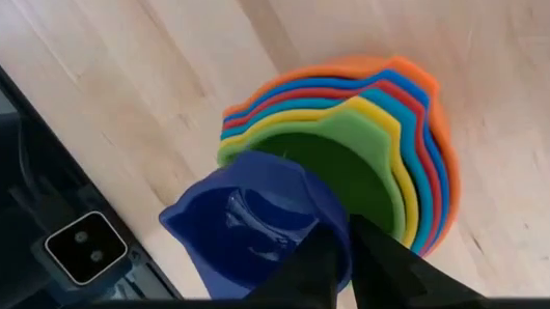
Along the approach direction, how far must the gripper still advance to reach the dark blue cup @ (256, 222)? about 0.6cm
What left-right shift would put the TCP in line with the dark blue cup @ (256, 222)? left by 2.9cm
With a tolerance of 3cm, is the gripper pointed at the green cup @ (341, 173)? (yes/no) yes
